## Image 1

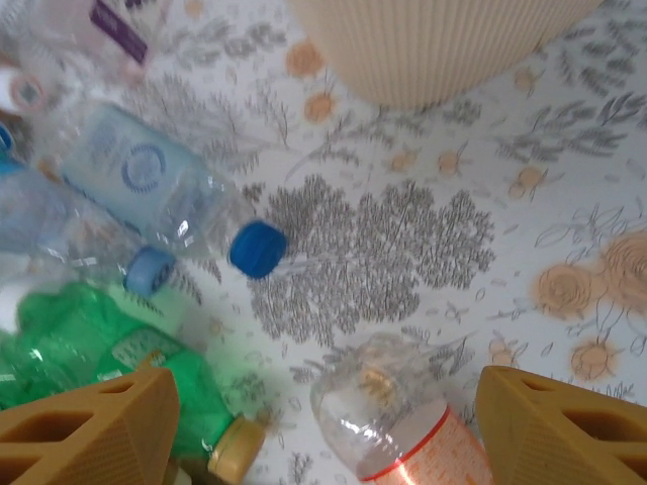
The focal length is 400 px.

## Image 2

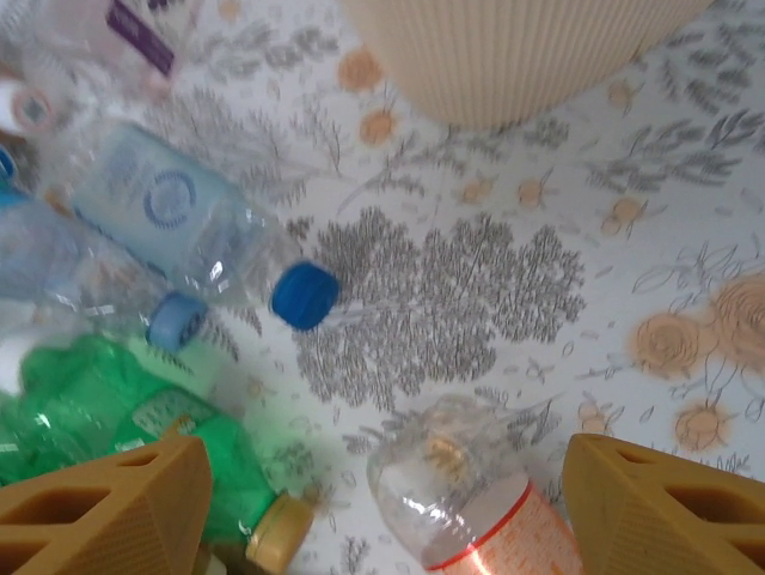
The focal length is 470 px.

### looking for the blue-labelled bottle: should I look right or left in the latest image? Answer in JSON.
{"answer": "left"}

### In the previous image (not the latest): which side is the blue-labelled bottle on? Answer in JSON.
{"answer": "left"}

